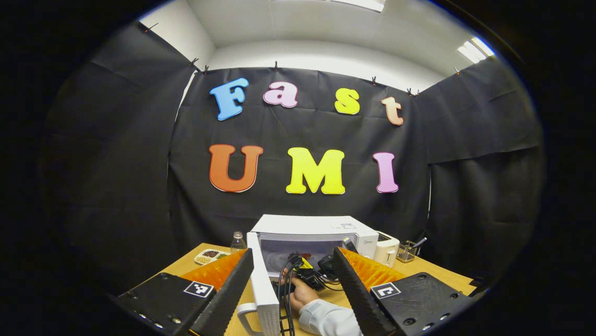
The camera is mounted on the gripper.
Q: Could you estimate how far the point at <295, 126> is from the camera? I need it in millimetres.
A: Approximately 961 millimetres.
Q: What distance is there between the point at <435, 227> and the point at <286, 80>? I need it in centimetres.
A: I get 154.9 centimetres.
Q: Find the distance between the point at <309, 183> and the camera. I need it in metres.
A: It's 0.897 metres away.
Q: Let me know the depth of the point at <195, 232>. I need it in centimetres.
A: It's 72.7 centimetres away.
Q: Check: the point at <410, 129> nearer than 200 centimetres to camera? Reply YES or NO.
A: YES
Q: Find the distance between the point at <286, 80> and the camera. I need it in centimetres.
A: About 100.6 centimetres.
